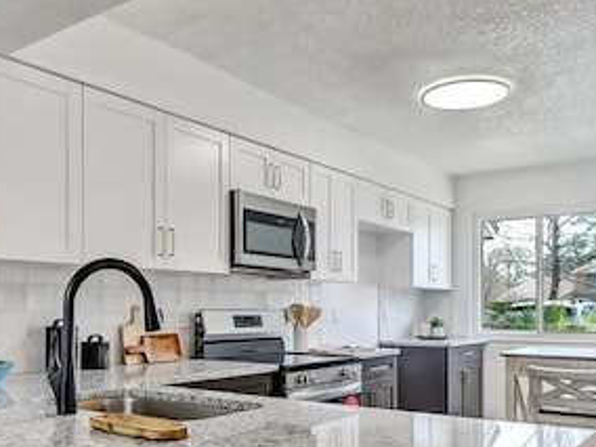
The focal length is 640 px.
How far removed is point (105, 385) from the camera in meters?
2.20

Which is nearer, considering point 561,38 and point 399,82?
point 561,38

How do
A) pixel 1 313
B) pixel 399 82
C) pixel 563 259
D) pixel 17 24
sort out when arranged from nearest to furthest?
pixel 17 24 < pixel 1 313 < pixel 399 82 < pixel 563 259

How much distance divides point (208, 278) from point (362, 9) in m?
1.64

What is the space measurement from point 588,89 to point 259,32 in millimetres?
1880

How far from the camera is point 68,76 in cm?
267

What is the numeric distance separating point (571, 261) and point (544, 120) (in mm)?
1647

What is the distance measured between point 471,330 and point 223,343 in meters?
2.96

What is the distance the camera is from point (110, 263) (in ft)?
5.02

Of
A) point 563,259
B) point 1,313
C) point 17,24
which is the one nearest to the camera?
point 17,24

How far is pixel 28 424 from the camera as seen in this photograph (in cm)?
139

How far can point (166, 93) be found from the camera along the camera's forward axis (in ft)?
10.1

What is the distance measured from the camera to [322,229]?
4028 mm

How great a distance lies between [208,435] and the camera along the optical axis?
1.26m

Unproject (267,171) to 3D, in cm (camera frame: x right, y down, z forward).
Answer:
(-17, -28, 365)

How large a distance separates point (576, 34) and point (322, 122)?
1652mm

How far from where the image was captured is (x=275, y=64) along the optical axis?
3328mm

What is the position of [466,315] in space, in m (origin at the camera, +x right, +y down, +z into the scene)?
(1.54, 0.86, 5.74)

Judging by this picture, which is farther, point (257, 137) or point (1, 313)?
point (257, 137)

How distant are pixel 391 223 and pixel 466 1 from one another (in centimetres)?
232

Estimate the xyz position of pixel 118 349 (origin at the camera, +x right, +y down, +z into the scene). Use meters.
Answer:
(-0.86, 0.61, 3.02)

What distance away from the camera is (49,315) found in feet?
9.16

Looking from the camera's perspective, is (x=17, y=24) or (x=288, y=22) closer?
(x=17, y=24)
